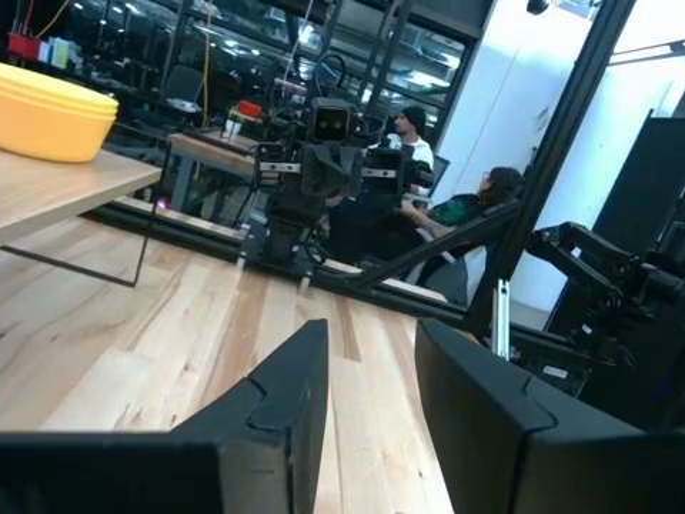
From the viewpoint of this photo, the yellow bowl @ x=40, y=130 is 370 mm away.
The side of the gripper that the yellow bowl @ x=40, y=130 is on is the left.
